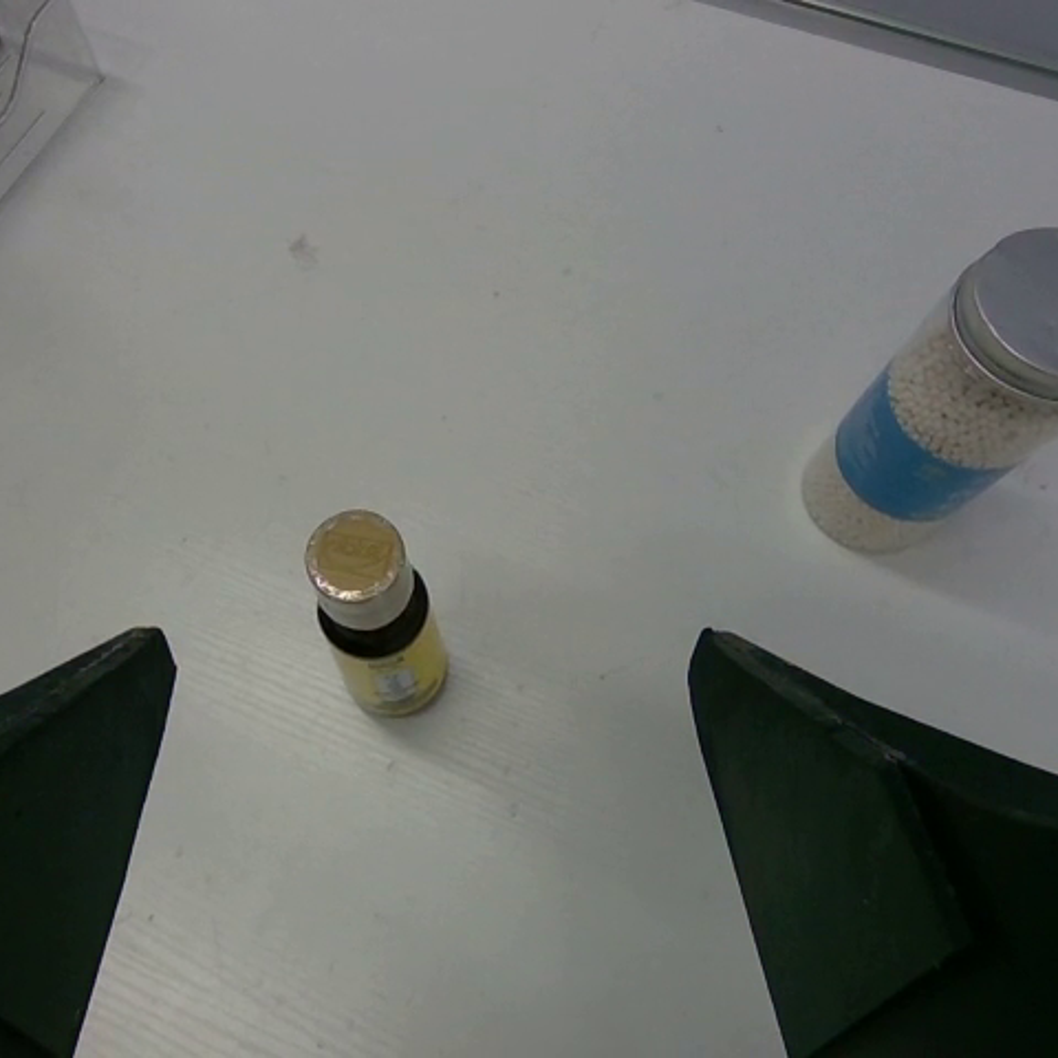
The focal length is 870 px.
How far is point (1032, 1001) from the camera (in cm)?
6.4
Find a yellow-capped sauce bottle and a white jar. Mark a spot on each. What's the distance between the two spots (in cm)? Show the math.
Yellow-capped sauce bottle: pixel (375, 611), depth: about 24.5 cm
White jar: pixel (1028, 342), depth: about 25.7 cm
Offset in the image plane: about 21.0 cm
Depth offset = 25.7 - 24.5 = 1.2 cm
Total distance = sqrt(offset in the image plane^2 + depth offset^2) = sqrt(21.0^2 + 1.2^2) = 21.0 cm
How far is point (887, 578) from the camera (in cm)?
38.1
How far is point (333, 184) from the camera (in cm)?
47.7
